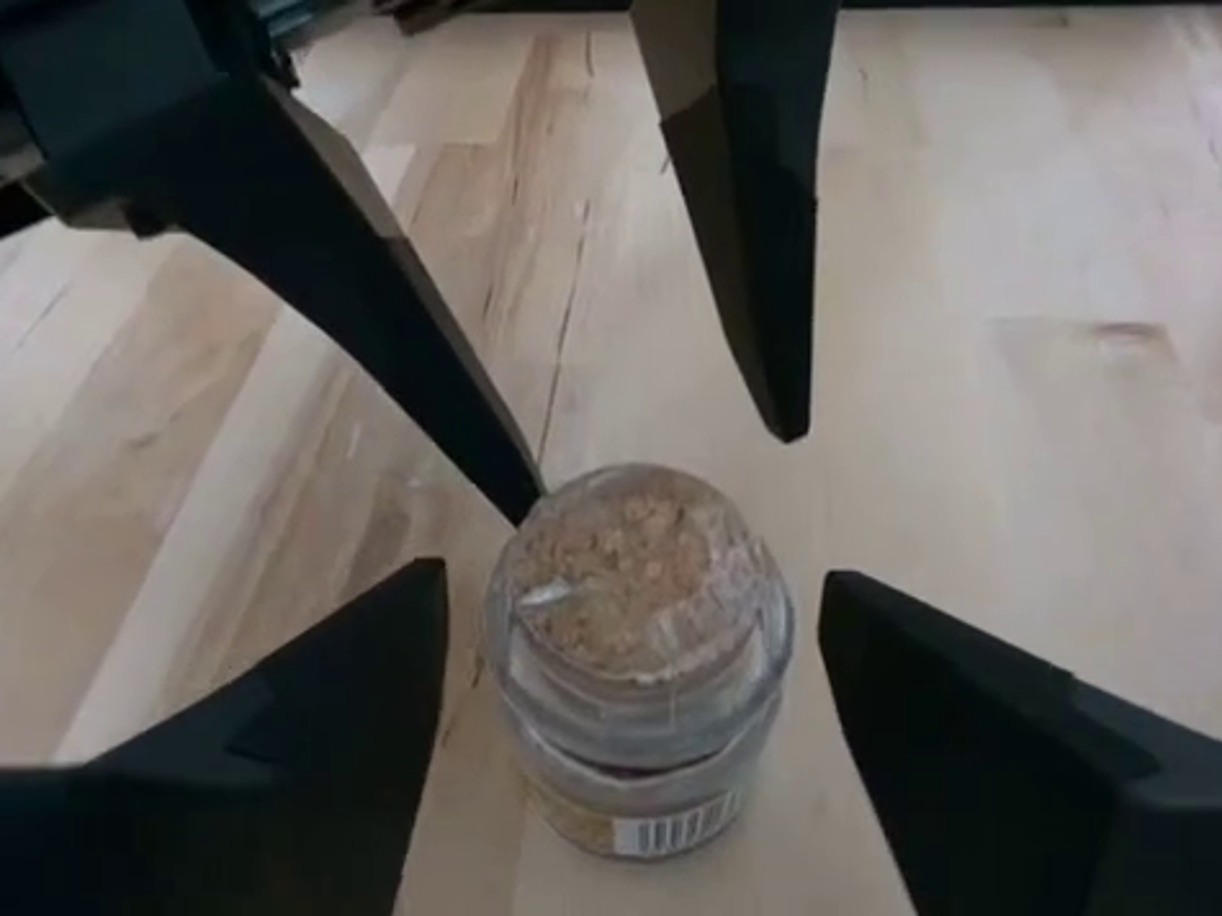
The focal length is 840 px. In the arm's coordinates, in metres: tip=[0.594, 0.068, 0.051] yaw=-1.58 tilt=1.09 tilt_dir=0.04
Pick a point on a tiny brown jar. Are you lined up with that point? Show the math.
Tiny brown jar: pixel (639, 652)
Where the gripper would land if lowered vertically: (643, 602)
Offset right in the picture: about -0.002 m
Offset up in the picture: about -0.010 m
Picture right, in the arm's axes = (cos(yaw), sin(yaw)) = (cos(-1.58), sin(-1.58)) = (-0.009, -1.000)
Picture up, in the arm's axes = (-sin(yaw), cos(yaw)) = (1.000, -0.009)
Move = offset right * picture right + offset up * picture up = -0.002 * (-0.009, -1.000) + (-0.010) * (1.000, -0.009) = (-0.010, 0.002) m
Goal = tip + move = (0.594, 0.068) + (-0.010, 0.002) = (0.584, 0.070) m
Distance to move = sqrt((-0.010)^2 + 0.002^2) = 0.010 m
Lined up (within 0.02 m)? 0.010 < 0.02, so yes
